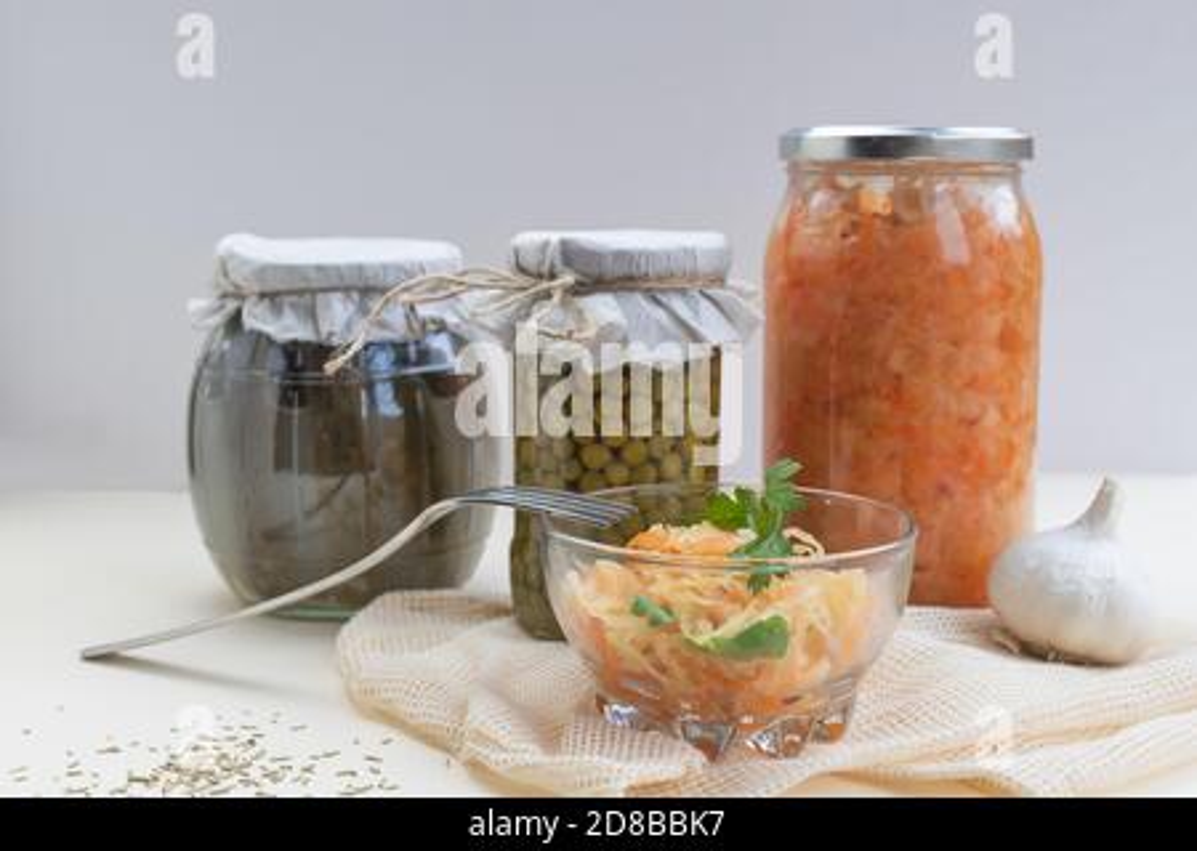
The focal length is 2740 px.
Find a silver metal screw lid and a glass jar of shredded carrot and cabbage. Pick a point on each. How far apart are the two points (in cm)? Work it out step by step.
Silver metal screw lid: at (908, 144), depth ≈ 95.3 cm
Glass jar of shredded carrot and cabbage: at (908, 336), depth ≈ 97.3 cm
Offset across the image ≈ 6.6 cm
Depth offset = 97.3 - 95.3 = 2.0 cm
Total distance = sqrt(offset across the image^2 + depth offset^2) = sqrt(6.6^2 + 2.0^2) = 6.9 cm
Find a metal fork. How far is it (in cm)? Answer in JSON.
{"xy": [432, 514], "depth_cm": 93.9}
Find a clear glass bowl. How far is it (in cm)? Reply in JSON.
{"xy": [732, 620], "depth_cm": 83.0}
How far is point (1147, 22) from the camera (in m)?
1.218
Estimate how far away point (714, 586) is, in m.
0.837
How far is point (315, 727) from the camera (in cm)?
89.2
